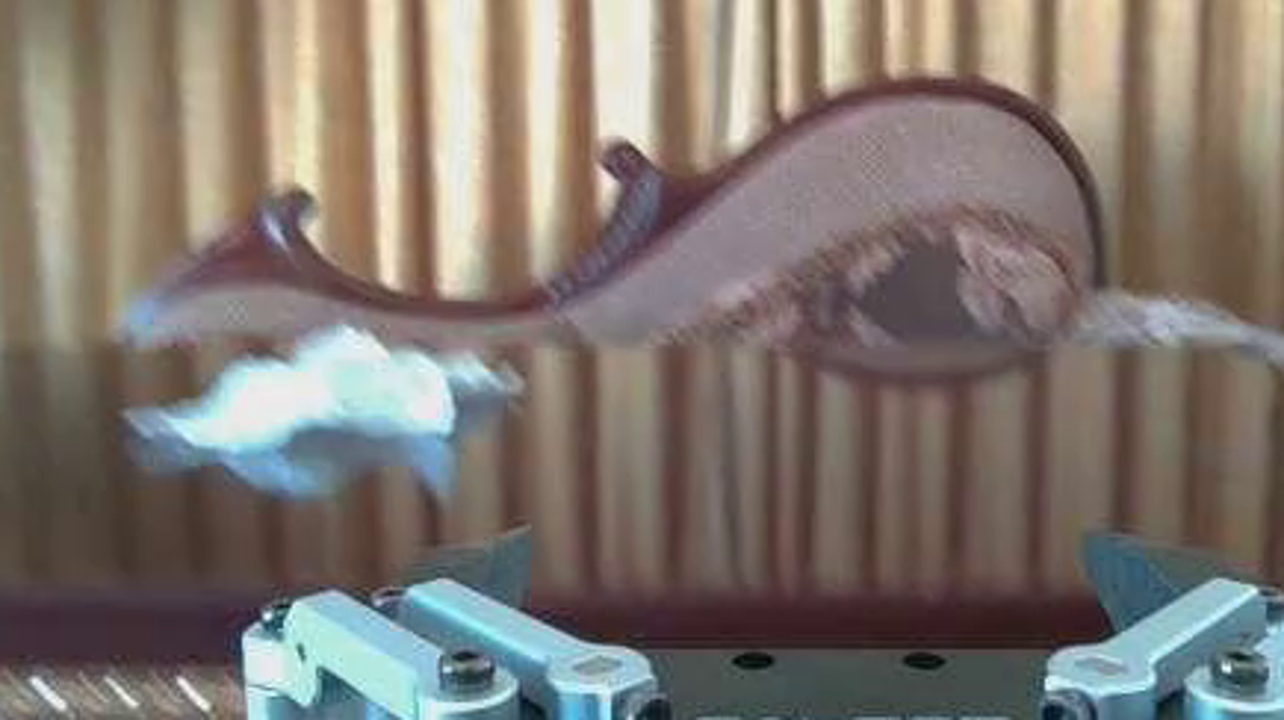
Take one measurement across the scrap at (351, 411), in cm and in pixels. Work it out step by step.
True size ~ 17.1 cm
Opposite edges: (128, 421), (506, 405)
Size in the image = sqrt((506 - 128)**2 + (421 - 405)**2) = 378 px
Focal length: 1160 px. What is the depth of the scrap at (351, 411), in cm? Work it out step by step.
Depth = focal length * true size / size in the image = 1160 * 17.1 / 378 = 52.5 cm
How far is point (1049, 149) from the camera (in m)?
1.903
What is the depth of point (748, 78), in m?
2.404
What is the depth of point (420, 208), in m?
2.450
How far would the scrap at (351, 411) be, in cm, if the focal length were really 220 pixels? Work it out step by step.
Depth = focal length * true size / size in the image = 220 * 17.1 / 378 = 10.0 cm
